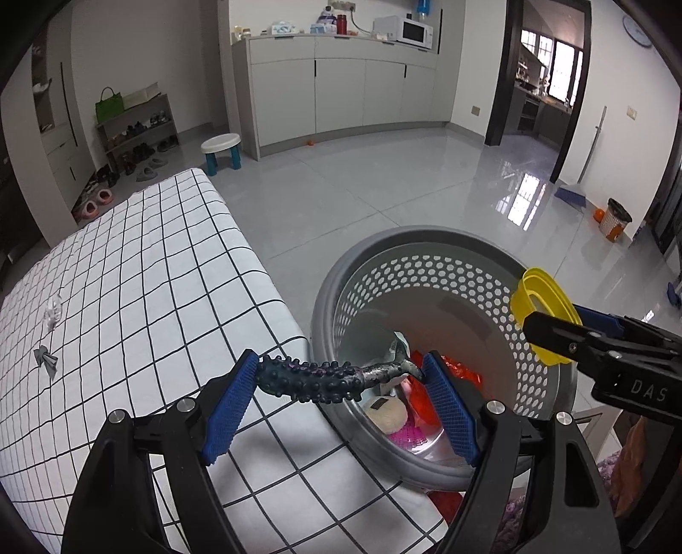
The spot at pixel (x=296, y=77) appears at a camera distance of 120.2 centimeters.
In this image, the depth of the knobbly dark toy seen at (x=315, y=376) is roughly 10.4 centimeters.
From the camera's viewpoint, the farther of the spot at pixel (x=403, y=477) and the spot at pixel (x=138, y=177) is the spot at pixel (x=138, y=177).
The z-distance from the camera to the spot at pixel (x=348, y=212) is 110.5 centimeters.
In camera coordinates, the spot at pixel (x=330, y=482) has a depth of 13.8 centimeters.
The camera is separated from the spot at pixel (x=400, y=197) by 120.6 centimeters.
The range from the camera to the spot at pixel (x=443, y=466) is 12.4 centimeters.
